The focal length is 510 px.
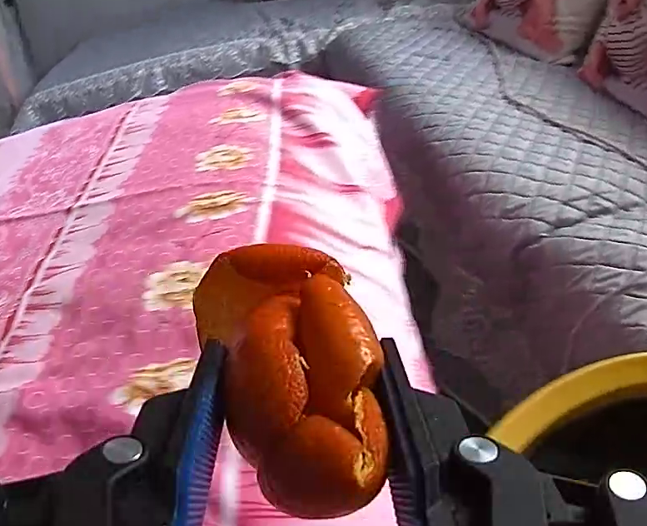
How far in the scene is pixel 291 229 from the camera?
0.369m

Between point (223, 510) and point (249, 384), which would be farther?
point (223, 510)

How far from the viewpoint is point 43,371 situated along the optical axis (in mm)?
280

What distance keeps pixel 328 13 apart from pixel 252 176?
1277 millimetres

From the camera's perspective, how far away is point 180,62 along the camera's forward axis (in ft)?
4.283

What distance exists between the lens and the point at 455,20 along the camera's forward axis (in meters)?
1.257

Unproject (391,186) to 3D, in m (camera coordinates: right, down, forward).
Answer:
(0.082, -0.092, 0.607)

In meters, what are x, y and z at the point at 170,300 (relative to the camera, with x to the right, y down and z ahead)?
(-0.094, 0.024, 0.307)

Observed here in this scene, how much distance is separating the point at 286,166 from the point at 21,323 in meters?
0.256

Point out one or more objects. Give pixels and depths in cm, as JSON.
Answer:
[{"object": "curled orange peel", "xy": [302, 389], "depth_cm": 9.7}]

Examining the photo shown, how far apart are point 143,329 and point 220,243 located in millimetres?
86

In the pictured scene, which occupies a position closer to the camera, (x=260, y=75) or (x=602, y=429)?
(x=602, y=429)

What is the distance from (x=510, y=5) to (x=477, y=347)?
0.843 m

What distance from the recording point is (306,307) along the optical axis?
0.368 feet

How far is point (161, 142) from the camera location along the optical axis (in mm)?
495

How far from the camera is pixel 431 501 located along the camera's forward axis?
0.073m

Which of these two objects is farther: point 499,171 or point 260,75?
point 260,75

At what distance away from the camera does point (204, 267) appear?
32.9cm
